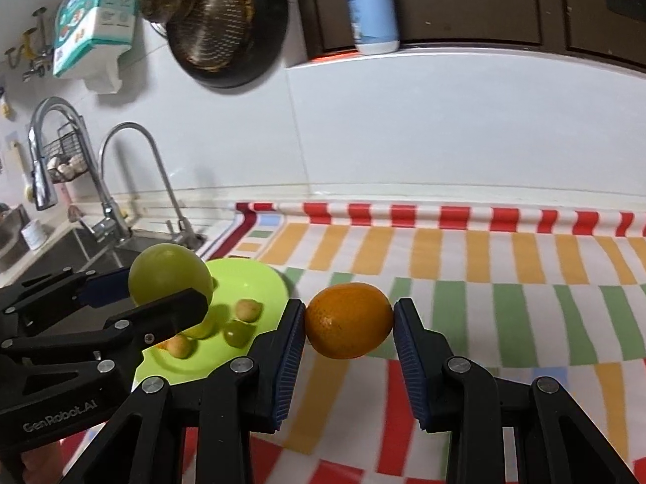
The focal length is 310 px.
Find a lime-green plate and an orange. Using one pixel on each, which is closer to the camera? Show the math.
Lime-green plate: at (241, 278), depth ≈ 38.1 cm
Orange: at (349, 318), depth ≈ 10.8 cm
Comparison: 10.8 < 38.1
Closer: orange
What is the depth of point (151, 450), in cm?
3.9
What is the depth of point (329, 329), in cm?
10.6
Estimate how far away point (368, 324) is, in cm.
10.8
